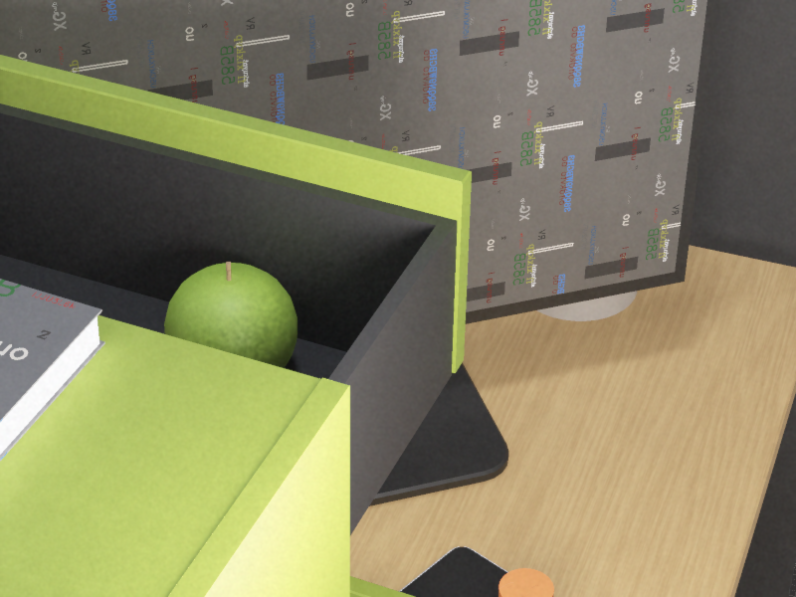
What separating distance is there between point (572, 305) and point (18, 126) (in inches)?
23.11

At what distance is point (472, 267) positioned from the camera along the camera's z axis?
140.8cm

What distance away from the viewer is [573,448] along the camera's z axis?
1.451 meters

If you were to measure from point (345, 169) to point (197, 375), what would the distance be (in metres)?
0.197

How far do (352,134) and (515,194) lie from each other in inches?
5.27

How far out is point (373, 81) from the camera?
1290mm

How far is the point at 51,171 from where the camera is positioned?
109.0cm

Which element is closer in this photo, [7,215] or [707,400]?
[7,215]

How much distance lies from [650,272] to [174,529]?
736 millimetres

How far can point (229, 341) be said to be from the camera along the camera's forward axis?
1012mm

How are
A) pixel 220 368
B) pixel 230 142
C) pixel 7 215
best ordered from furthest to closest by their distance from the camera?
pixel 7 215 → pixel 230 142 → pixel 220 368

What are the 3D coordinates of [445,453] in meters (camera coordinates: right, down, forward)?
(0.033, 0.107, 1.430)

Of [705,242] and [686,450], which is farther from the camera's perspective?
[705,242]

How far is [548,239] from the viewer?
55.69 inches

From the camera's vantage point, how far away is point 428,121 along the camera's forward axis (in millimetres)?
1322

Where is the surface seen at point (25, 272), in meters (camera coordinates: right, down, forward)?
(-0.204, -0.014, 1.130)

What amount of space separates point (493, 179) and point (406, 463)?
0.208 m

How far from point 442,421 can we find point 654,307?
0.220 metres

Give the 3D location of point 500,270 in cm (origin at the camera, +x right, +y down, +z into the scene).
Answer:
(7.1, -2.0, 141.8)

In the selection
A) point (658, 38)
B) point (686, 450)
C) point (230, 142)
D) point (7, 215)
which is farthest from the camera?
point (686, 450)

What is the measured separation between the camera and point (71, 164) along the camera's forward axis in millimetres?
1081

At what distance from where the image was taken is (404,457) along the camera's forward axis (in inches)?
56.16

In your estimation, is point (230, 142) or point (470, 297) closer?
point (230, 142)
